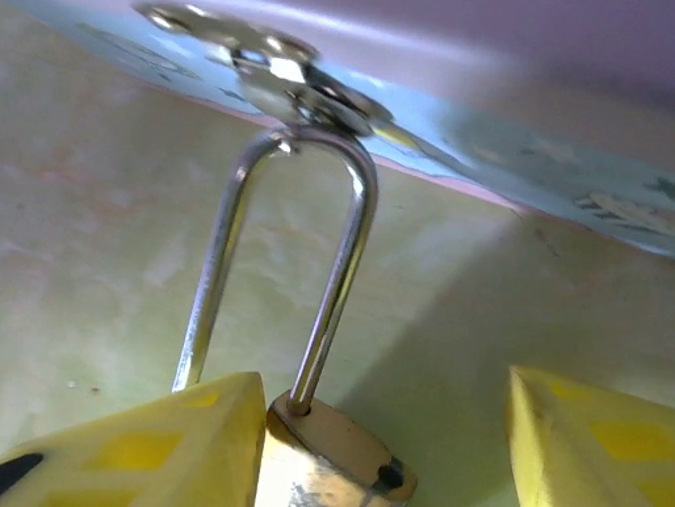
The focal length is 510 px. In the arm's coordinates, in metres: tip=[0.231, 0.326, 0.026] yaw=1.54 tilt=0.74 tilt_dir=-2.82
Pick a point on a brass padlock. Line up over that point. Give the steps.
Brass padlock: at (326, 462)
Going straight down, the gripper lands at: (404, 385)
Error right in the picture ≈ -0.009 m
Error up in the picture ≈ -0.011 m
Picture right, in the arm's axes = (cos(yaw), sin(yaw)) = (cos(1.54), sin(1.54)) = (0.031, 1.000)
Picture up, in the arm's axes = (-sin(yaw), cos(yaw)) = (-1.000, 0.031)
Move = error right × picture right + error up × picture up = -0.009 × (0.031, 1.000) + (-0.011) × (-1.000, 0.031) = (0.011, -0.009) m
New position = tip + move = (0.231, 0.326) + (0.011, -0.009) = (0.242, 0.317) m
Distance to move = √(0.011² + (-0.009)²) = 0.014 m
Lined up to begin with (within 0.02 m)? 0.014 < 0.02, so yes
